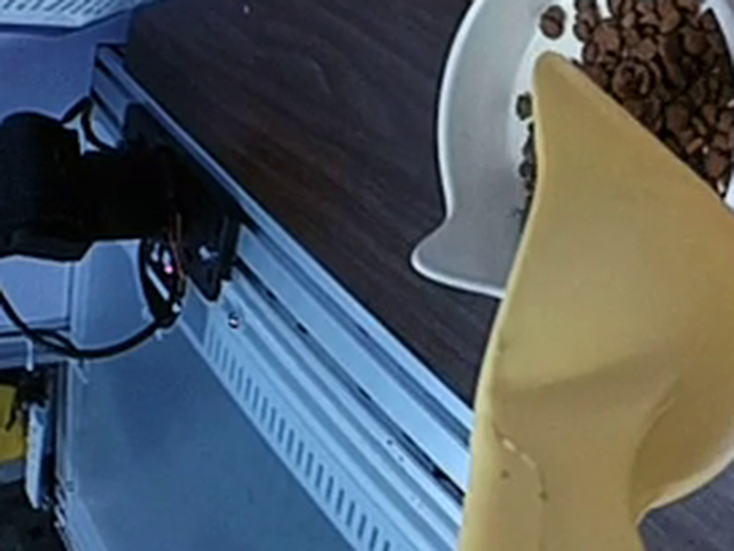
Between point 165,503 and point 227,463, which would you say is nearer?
point 227,463

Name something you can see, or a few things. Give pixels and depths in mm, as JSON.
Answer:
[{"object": "kibble", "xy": [657, 57], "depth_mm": 263}, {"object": "yellow scoop", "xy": [617, 356], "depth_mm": 119}]

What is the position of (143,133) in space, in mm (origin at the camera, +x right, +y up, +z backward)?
(-173, 108, -684)

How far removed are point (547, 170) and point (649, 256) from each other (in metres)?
0.02

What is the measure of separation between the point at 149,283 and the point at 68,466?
369 mm

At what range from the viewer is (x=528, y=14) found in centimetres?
30.9

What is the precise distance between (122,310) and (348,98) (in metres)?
0.38

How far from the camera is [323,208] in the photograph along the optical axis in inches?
19.06

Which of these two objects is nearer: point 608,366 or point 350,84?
point 608,366

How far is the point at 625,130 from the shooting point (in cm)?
14.3

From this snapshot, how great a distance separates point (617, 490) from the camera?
4.11 inches

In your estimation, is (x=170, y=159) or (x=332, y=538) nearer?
(x=332, y=538)

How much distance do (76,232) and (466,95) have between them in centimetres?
33.3

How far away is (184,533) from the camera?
0.69m

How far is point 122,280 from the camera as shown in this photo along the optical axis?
74.4 centimetres

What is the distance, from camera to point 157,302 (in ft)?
2.24

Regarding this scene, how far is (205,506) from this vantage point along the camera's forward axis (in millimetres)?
652

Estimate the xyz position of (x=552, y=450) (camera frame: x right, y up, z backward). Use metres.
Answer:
(0.022, -0.021, -0.108)
